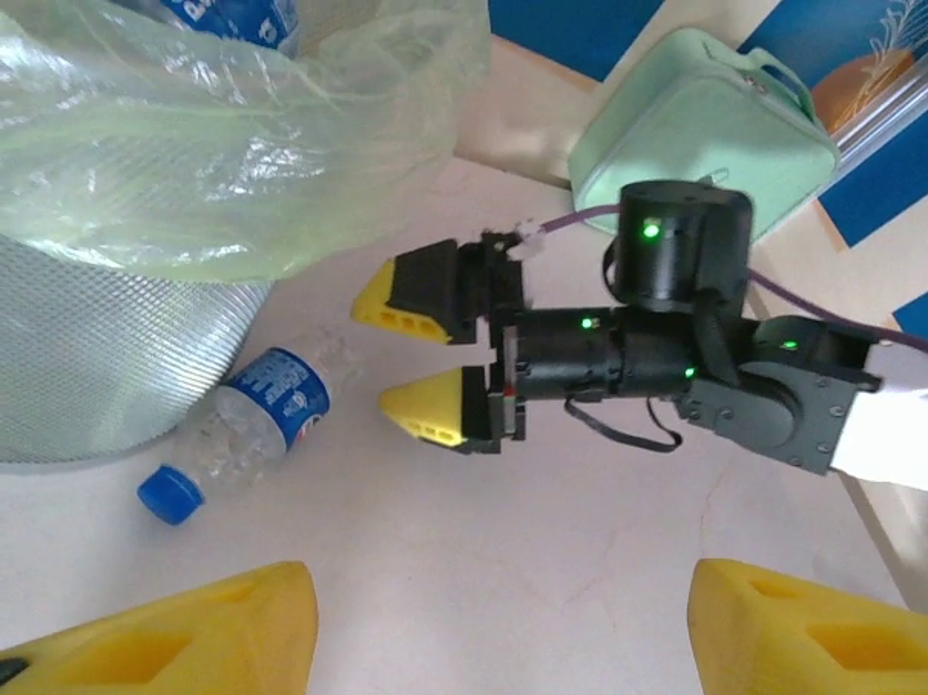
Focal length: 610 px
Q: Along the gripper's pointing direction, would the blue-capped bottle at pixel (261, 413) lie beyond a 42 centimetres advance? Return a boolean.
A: false
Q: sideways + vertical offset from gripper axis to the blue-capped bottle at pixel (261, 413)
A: left 13.6 centimetres, down 10.2 centimetres
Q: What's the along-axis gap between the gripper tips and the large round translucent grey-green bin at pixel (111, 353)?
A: 15.9 centimetres
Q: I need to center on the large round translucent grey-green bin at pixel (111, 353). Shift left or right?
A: left
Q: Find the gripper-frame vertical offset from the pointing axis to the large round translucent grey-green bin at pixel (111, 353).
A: down 3.2 centimetres
